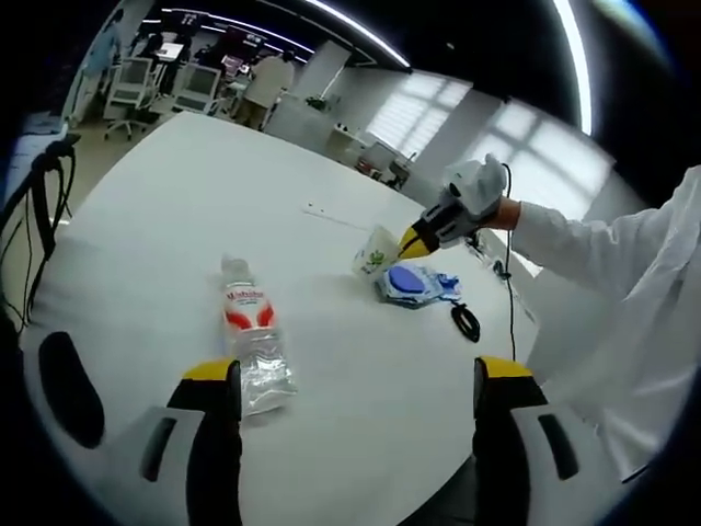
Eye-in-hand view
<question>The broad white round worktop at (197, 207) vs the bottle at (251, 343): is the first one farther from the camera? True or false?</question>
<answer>True</answer>
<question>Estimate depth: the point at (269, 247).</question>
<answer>35 cm</answer>
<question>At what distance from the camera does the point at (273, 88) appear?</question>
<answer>189 cm</answer>
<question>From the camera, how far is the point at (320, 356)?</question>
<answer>26 cm</answer>
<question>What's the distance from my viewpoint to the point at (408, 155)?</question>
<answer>338 cm</answer>
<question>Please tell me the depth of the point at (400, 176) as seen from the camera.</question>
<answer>305 cm</answer>
